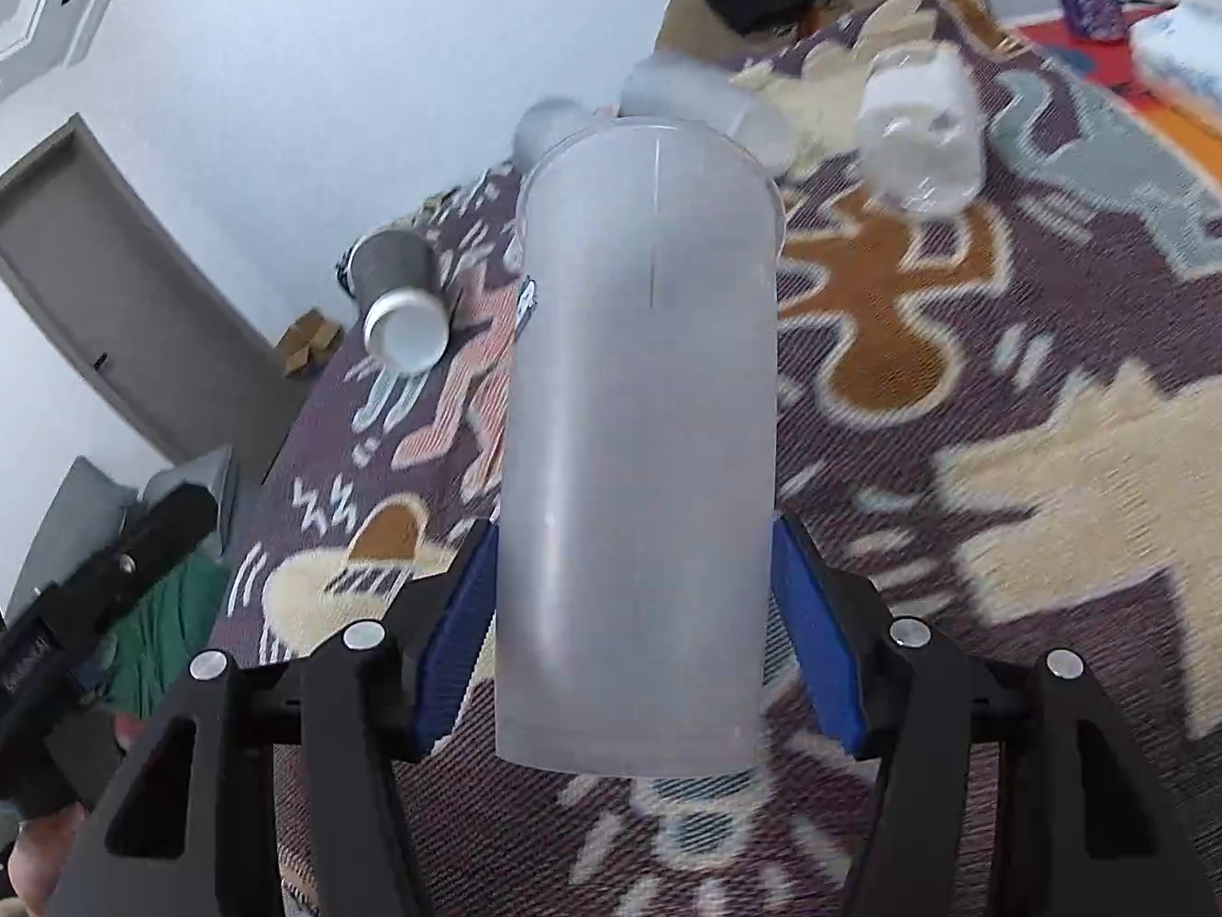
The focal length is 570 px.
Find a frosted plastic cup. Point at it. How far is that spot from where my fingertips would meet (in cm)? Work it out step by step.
Where the fingertips would meet: at (637, 534), depth ≈ 12.9 cm
Frosted plastic cup: at (640, 423), depth ≈ 10.7 cm
Ahead = object depth - fingertip depth = 10.7 - 12.9 = -2.2 cm
Right of the fingertips ≈ 0.0 cm
Down from the fingertips ≈ -2.8 cm
Straight-line distance = √(ahead² + right² + down²) = √((-2.2)² + 0.0² + (-2.8)²) = 3.6 cm
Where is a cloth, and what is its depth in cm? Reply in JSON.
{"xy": [1069, 410], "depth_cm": 15.1}
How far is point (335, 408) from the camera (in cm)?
42.6
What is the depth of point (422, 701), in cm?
6.4
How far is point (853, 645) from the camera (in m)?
0.070
